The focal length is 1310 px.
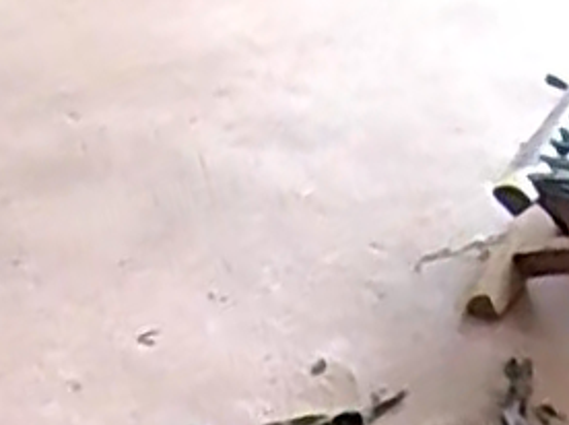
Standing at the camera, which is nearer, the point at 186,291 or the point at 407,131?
the point at 186,291

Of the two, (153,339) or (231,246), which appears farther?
(231,246)

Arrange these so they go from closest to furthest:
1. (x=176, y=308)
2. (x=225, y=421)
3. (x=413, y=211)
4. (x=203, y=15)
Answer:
(x=225, y=421), (x=176, y=308), (x=413, y=211), (x=203, y=15)

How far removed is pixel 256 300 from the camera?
3.573 ft

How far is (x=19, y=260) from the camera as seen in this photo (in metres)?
1.118

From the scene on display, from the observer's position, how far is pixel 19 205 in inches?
47.30

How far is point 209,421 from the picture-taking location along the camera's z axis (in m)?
0.953

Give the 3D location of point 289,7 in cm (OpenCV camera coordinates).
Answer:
(0.6, -24.6, 155.7)

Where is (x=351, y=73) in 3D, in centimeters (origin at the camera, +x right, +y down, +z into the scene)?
(7.2, -15.0, 140.7)

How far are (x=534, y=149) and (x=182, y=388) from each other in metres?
0.330

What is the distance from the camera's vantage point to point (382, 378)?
100.3cm

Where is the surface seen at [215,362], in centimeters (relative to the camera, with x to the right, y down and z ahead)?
(-5.4, 11.6, 102.1)

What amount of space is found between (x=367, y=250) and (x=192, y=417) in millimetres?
260

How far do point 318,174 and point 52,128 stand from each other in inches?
10.87

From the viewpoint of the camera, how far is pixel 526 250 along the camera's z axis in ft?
3.659

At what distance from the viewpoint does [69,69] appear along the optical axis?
4.607ft

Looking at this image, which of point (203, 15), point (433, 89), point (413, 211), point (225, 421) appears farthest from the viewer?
point (203, 15)

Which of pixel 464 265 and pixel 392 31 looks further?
pixel 392 31

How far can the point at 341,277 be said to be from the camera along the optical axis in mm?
1119

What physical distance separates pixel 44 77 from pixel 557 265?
58.9cm

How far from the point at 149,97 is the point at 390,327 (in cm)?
41.4

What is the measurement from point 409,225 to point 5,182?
38.2cm

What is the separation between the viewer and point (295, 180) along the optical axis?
123.0 cm
